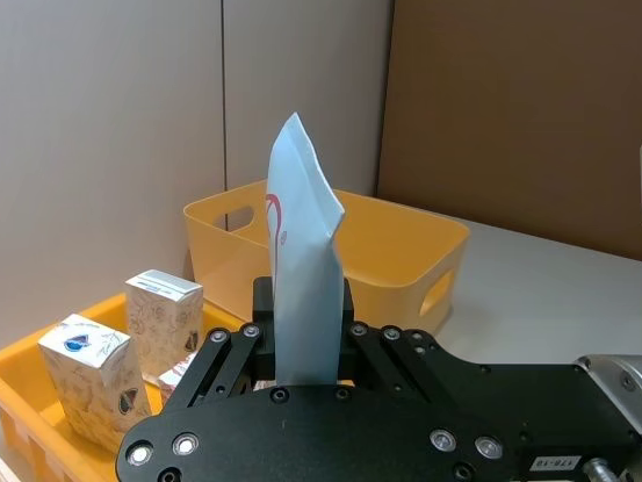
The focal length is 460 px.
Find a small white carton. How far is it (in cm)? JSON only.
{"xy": [89, 357], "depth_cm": 31.3}
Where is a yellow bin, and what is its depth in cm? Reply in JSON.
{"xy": [401, 252], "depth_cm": 59.5}
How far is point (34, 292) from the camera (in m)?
0.444
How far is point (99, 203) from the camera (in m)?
0.478
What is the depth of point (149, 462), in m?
0.117
